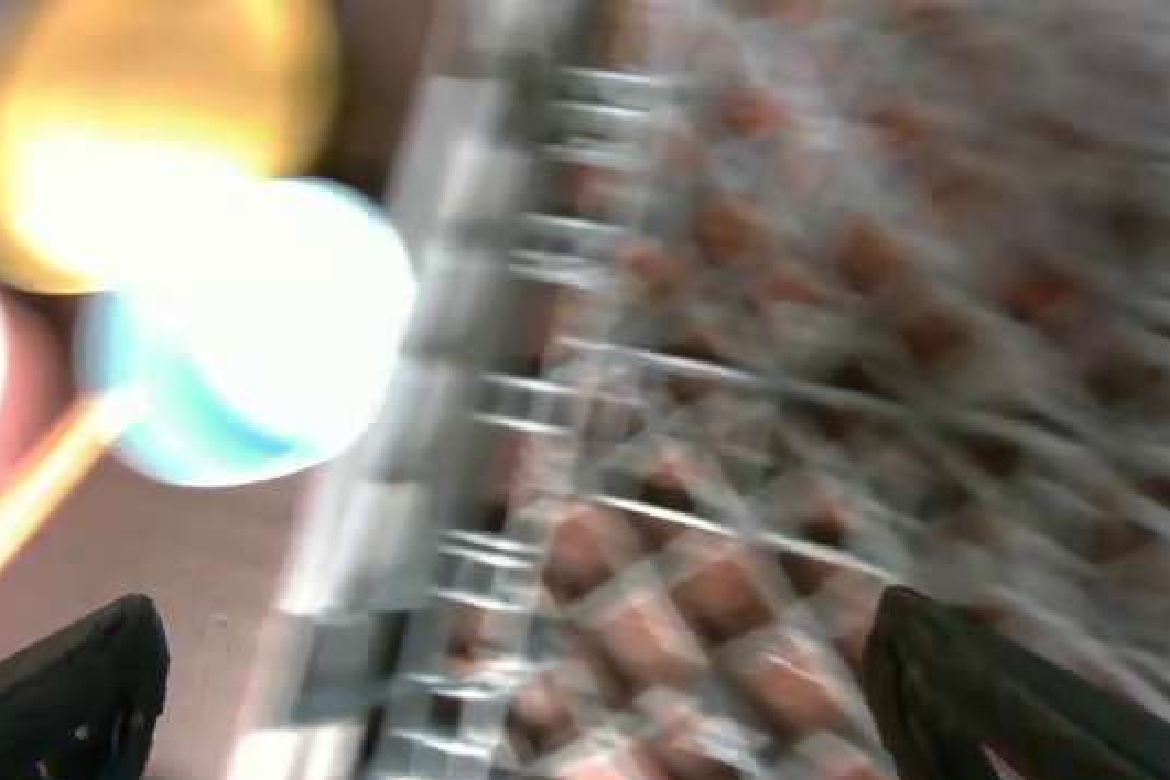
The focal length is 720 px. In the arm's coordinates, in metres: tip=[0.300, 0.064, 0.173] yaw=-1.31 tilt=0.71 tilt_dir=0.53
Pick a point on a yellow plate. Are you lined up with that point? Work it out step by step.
Yellow plate: at (148, 95)
Where the gripper would land, going straight down: (612, 605)
Gap right in the picture ~ -0.218 m
Gap up in the picture ~ 0.237 m
Picture right, in the arm's axes = (cos(yaw), sin(yaw)) = (cos(-1.31), sin(-1.31)) = (0.258, -0.966)
Picture up, in the arm's axes = (-sin(yaw), cos(yaw)) = (0.966, 0.258)
Move = gap right * picture right + gap up * picture up = -0.218 * (0.258, -0.966) + 0.237 * (0.966, 0.258) = (0.173, 0.272) m
New position = tip + move = (0.300, 0.064) + (0.173, 0.272) = (0.473, 0.336) m
Length of the move = sqrt(0.173**2 + 0.272**2) = 0.322 m
Lined up (within 0.02 m)? 0.322 >= 0.02, so no
